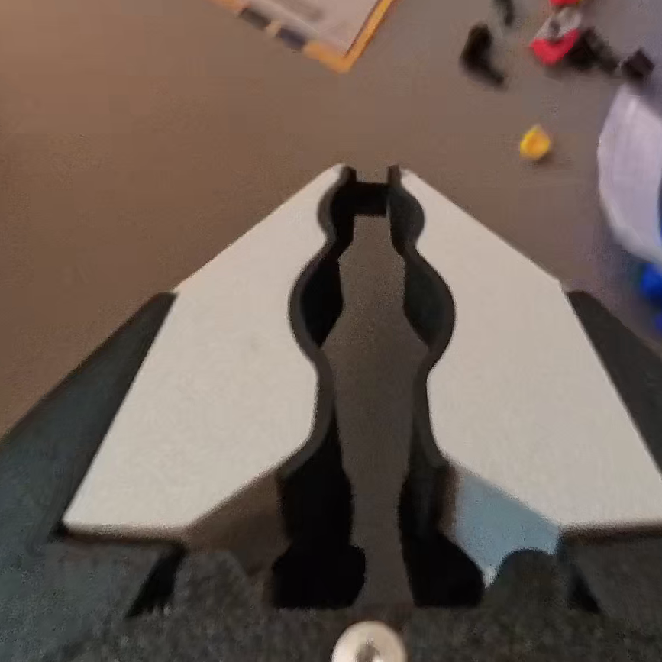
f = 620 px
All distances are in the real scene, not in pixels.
The spot at pixel [568, 531] and the spot at pixel [471, 379] are 2 centimeters apart.
The spot at pixel [164, 379] and the spot at pixel [540, 473] are 5 centimeters apart.
The spot at pixel [200, 437] and the spot at pixel [382, 188] are 11 centimeters apart.
The distance between the lens and the spot at pixel [568, 531] is 7 centimeters.
